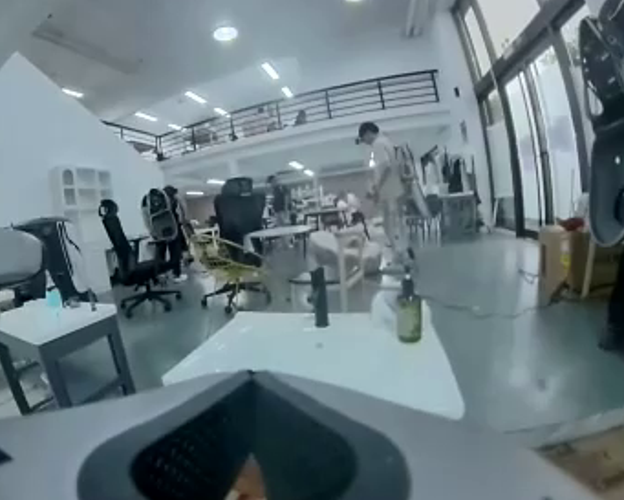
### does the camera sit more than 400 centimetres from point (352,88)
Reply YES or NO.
YES

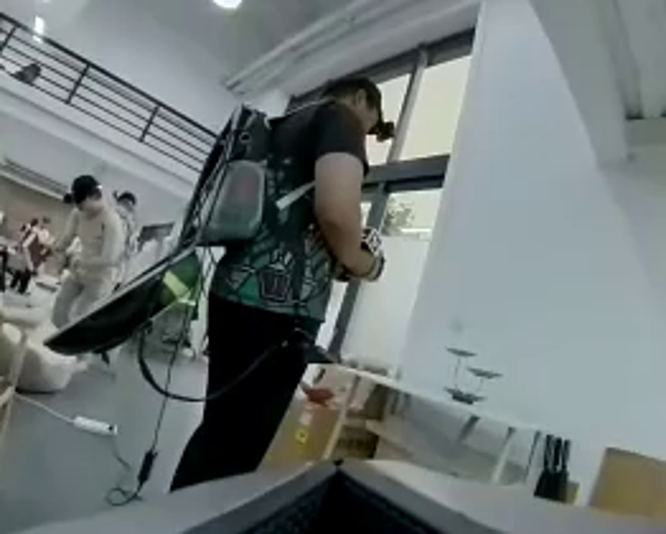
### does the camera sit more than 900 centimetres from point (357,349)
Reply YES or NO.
NO

